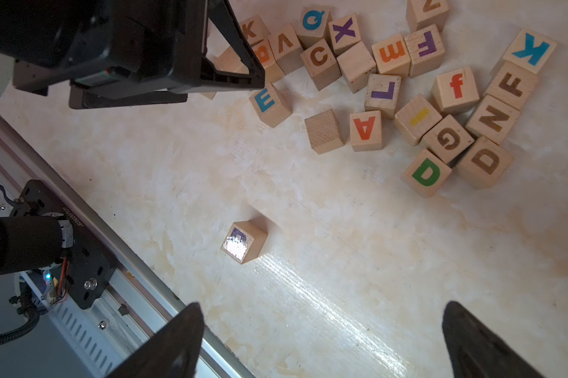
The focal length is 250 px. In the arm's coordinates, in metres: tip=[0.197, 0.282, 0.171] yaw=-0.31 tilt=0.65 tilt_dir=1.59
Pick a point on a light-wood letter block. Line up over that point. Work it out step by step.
Light-wood letter block: at (485, 162)
Spot straight below the gripper: (357, 258)
Gap right in the image ≈ 0.107 m
Gap up in the image ≈ 0.079 m
Image right, in the arm's axes = (cos(yaw), sin(yaw)) = (cos(-0.31), sin(-0.31)) = (0.952, -0.305)
Image up, in the arm's axes = (-sin(yaw), cos(yaw)) = (0.305, 0.952)
Move = gap right × image right + gap up × image up = 0.107 × (0.952, -0.305) + 0.079 × (0.305, 0.952) = (0.126, 0.043) m
Target = tip + move = (0.197, 0.282) + (0.126, 0.043) = (0.323, 0.325) m
Length of the move = √(0.126² + 0.043²) = 0.133 m
Lined up before the move (within 0.02 m)? 0.133 ≥ 0.02, so no
